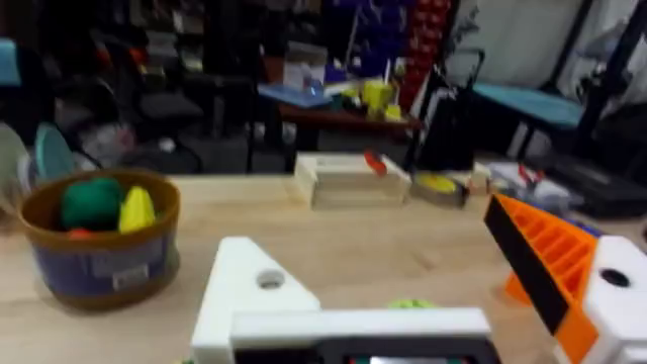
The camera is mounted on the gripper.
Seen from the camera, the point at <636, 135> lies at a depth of 4.3 ft.
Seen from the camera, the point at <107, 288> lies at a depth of 1.1 ft.
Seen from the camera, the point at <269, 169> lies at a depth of 9.1 ft.
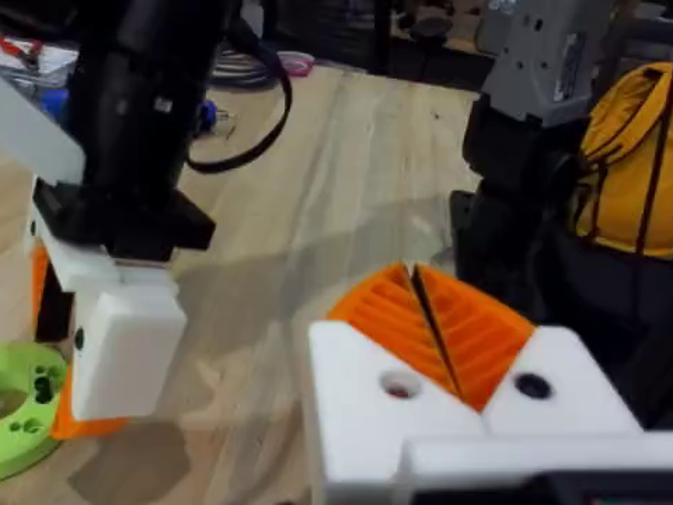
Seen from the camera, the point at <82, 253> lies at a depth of 0.7 ft.
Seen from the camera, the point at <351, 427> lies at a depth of 0.4 ft.
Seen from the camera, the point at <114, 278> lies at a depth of 0.6 ft.
